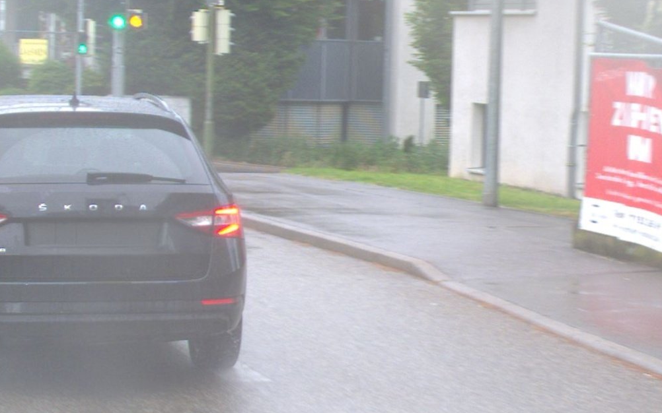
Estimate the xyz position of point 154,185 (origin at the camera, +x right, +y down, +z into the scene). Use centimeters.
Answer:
(-83, -10, 1068)

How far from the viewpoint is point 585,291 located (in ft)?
55.9

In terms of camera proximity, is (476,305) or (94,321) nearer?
(94,321)

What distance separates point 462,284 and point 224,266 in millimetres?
7315

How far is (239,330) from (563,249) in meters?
9.81

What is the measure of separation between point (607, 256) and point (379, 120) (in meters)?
44.4

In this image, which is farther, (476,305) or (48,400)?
(476,305)

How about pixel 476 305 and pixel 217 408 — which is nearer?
pixel 217 408

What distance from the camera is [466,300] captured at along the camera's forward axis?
1679 centimetres

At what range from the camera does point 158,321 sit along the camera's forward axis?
10.6 metres

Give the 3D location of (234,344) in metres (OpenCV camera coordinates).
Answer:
(-0.46, 0.65, 10.78)

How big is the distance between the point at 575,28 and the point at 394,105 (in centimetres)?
2977

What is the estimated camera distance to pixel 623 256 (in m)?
19.4

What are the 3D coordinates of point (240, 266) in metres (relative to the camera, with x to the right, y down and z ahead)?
(-0.43, 0.29, 10.78)

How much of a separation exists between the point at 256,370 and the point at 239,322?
24 centimetres

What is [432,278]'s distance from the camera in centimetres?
1860

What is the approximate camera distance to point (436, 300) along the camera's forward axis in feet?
55.1

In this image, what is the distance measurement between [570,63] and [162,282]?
24.2 m

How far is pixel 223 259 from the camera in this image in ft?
35.3

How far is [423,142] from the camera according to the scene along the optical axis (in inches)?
2481

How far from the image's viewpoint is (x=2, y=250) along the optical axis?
418 inches
